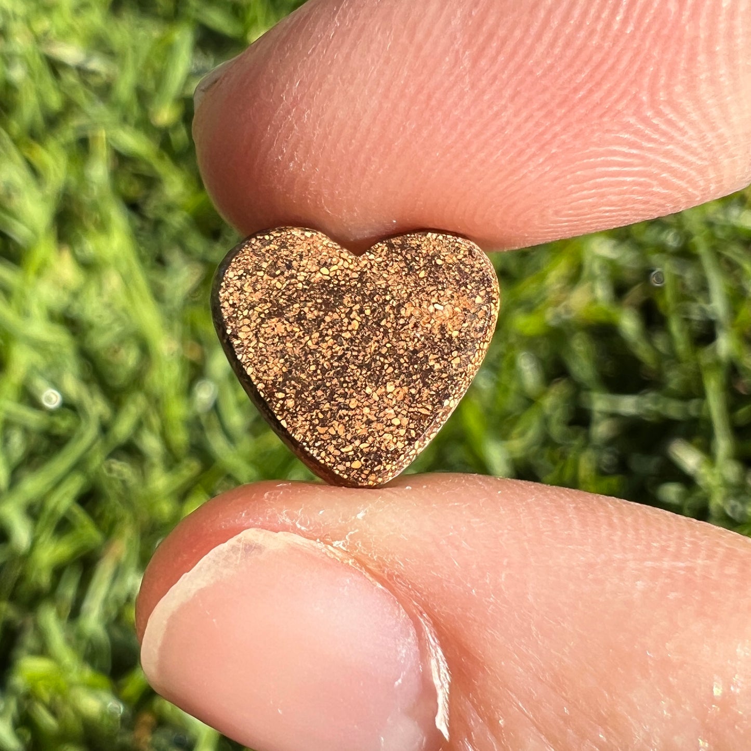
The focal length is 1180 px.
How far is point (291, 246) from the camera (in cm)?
5.9
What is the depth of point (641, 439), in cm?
7.7
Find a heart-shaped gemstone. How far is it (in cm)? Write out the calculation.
Pixel: (356, 342)
Edge pixels: (216, 329), (484, 351)
Span in pixels = sqrt((484 - 216)^2 + (351 - 329)^2) = 269 px
True span ≈ 1.3 cm
Distance = focal length * true span / span in pixels = 1180 * 1.3 / 269 = 5.7 cm
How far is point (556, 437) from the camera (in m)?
0.077
